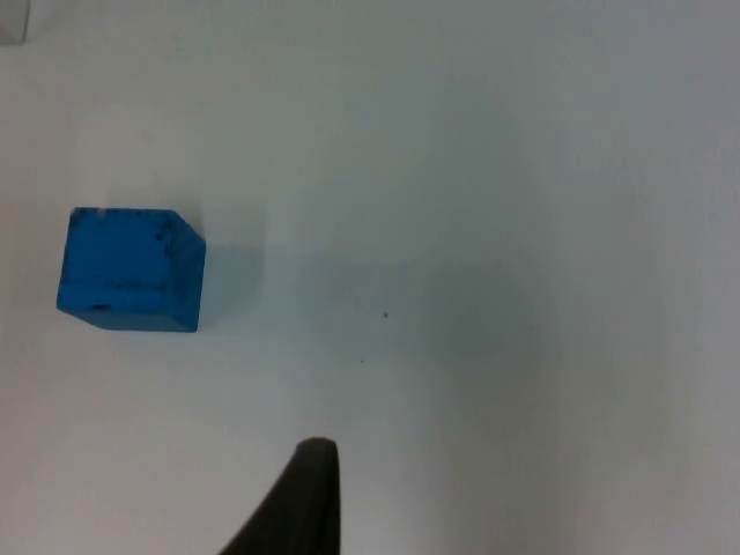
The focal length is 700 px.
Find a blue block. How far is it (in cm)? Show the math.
Position in the image: (128, 269)
Opposite edges: (62, 267), (203, 272)
Size in the image = √((203 - 62)² + (272 - 267)²) = 141 px
Real size ≈ 6.8 cm
Distance = focal length × real size / size in the image = 700 × 6.8 / 141 = 33.8 cm
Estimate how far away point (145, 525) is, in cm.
34.4
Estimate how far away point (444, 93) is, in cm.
39.3
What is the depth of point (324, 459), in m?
0.106
